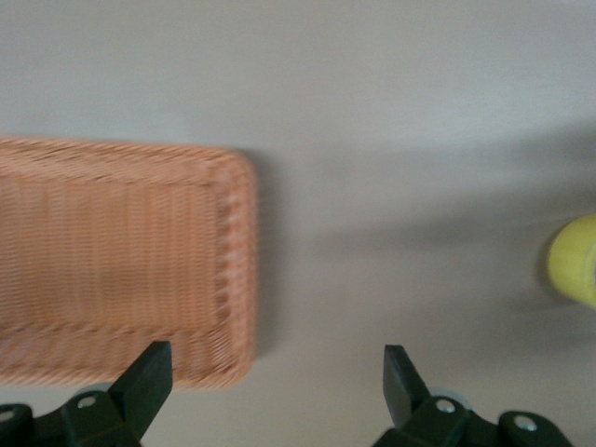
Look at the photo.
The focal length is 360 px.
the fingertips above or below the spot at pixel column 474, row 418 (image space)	above
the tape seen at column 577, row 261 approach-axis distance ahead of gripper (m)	0.22
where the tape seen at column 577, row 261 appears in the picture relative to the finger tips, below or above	above
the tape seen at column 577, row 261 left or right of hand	right
